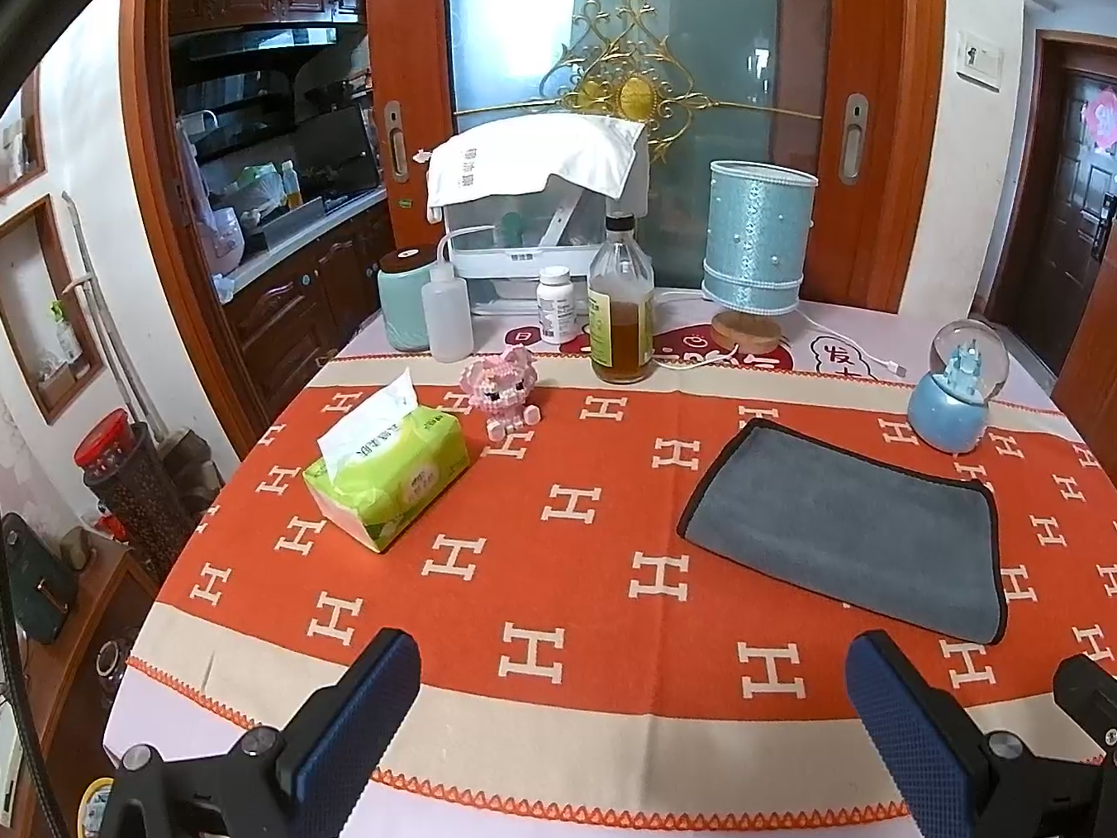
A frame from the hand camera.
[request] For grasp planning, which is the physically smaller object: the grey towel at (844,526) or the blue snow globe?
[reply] the blue snow globe
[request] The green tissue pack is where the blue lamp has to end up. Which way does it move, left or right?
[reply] left
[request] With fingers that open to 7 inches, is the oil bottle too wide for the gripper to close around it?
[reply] no
